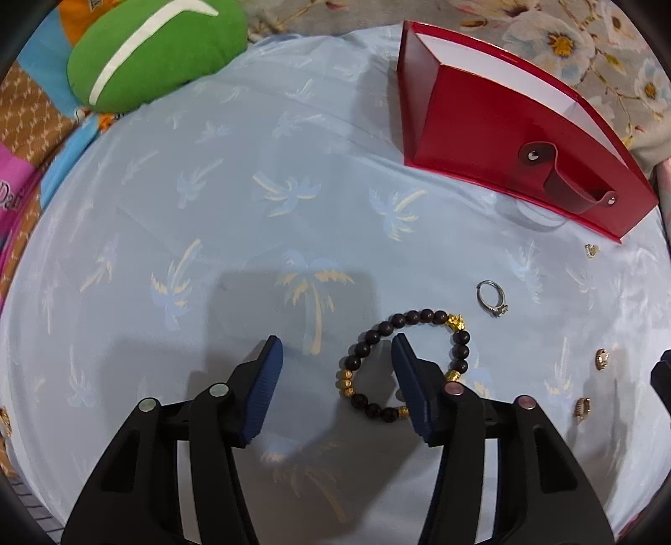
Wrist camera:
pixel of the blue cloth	(251,209)
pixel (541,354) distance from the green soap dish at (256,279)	no green soap dish in this image
